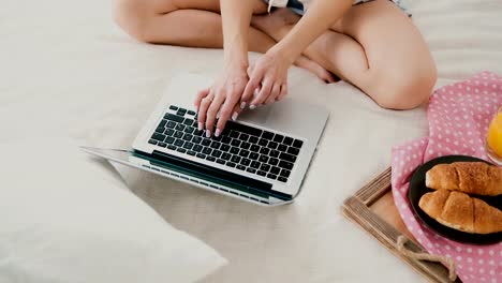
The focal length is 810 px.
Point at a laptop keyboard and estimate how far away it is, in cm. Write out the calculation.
Position in the image: (229, 145)
Endpoints: (157, 128), (295, 161)
Size in the image = √((295 − 157)² + (161 − 128)²) = 142 px
Real size ≈ 25.8 cm
Distance from the camera = focal length × real size / size in the image = 810 × 25.8 / 142 = 147.2 cm
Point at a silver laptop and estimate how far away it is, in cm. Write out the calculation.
Position in the image: (229, 155)
Endpoints: (85, 147), (314, 151)
Size in the image = √((314 − 85)² + (151 − 147)²) = 229 px
Real size ≈ 41.4 cm
Distance from the camera = focal length × real size / size in the image = 810 × 41.4 / 229 = 146.4 cm
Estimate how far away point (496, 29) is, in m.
1.697
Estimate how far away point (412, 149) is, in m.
1.449
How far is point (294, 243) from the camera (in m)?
1.380
